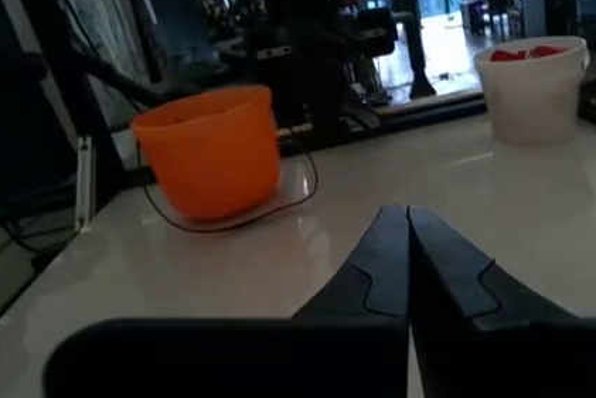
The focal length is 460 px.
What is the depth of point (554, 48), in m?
0.633
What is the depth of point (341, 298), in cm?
6.3
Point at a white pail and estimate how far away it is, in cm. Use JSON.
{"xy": [530, 88], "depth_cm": 56.8}
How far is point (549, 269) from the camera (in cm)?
36.1
